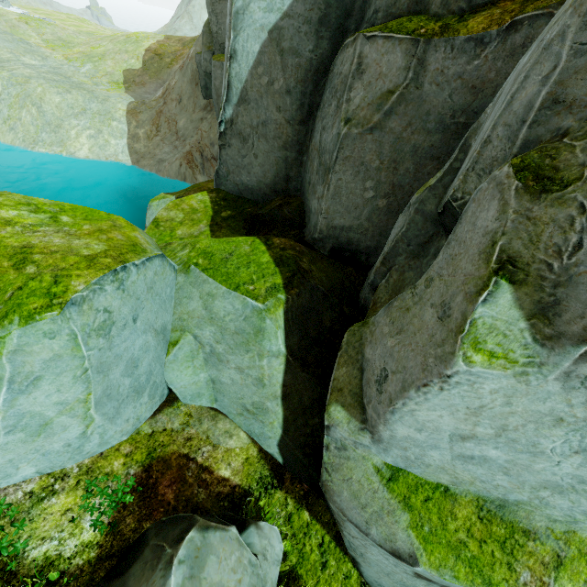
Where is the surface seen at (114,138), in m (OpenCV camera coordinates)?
(-15.32, -13.28, 25.08)

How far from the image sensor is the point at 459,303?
2191mm

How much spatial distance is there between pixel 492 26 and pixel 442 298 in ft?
12.2

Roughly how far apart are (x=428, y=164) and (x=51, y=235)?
208 inches

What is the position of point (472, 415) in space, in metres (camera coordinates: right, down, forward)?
(1.40, 0.95, 2.29)

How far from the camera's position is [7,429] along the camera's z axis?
2594 millimetres

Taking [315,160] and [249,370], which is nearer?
[249,370]

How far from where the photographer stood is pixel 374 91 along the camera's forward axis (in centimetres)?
432

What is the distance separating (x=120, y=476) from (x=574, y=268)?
4459mm

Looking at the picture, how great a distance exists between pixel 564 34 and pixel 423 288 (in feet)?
6.27

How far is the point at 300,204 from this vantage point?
673 centimetres

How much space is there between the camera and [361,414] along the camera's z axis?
10.2ft

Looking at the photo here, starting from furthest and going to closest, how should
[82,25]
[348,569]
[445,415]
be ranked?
[82,25] > [348,569] > [445,415]

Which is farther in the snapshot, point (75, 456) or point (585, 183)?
point (75, 456)

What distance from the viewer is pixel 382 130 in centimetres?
452

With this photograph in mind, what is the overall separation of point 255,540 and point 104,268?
305 cm

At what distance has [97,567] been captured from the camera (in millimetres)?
2689

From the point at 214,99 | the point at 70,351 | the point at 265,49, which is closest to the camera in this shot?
the point at 70,351

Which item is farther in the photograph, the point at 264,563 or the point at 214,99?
the point at 214,99

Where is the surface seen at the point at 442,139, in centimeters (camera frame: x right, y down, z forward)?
(228, -235, 448)

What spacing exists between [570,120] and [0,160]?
3439 cm

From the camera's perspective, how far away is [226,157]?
292 inches

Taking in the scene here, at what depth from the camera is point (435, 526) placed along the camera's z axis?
266 centimetres
